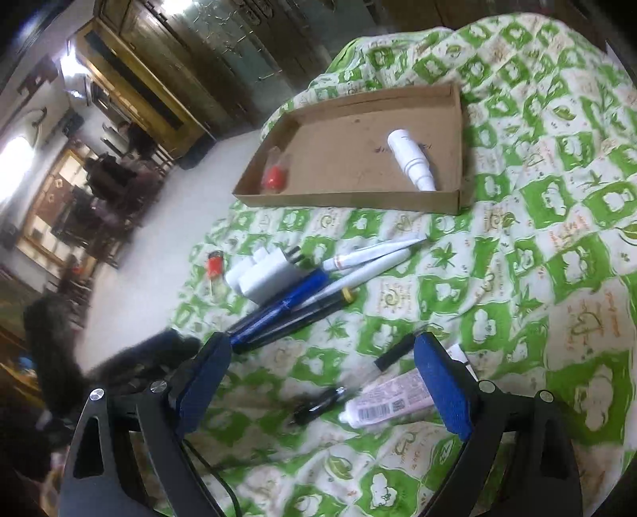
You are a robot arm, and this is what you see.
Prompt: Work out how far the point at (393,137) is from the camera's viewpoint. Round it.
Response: 0.24 m

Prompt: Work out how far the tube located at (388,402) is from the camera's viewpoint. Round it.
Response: 0.15 m

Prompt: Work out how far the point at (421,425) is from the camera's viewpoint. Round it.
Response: 0.12 m

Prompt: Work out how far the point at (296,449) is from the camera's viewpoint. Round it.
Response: 0.16 m

